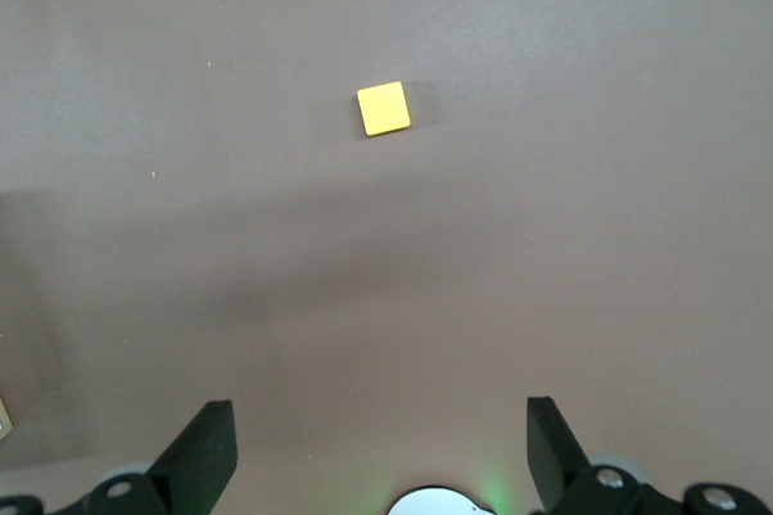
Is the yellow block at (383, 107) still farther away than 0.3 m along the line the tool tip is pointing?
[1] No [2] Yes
[2] Yes
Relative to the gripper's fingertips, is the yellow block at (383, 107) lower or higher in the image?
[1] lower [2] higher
[2] higher
